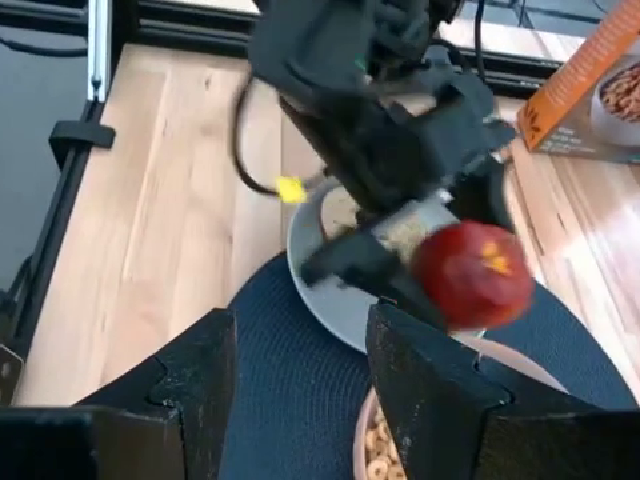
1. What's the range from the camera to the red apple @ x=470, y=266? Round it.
28cm.
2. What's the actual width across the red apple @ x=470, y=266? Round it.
7cm.
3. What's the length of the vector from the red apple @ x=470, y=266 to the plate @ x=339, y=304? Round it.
12cm.
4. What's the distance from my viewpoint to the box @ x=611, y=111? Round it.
48cm.
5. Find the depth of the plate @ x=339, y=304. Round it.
36cm.
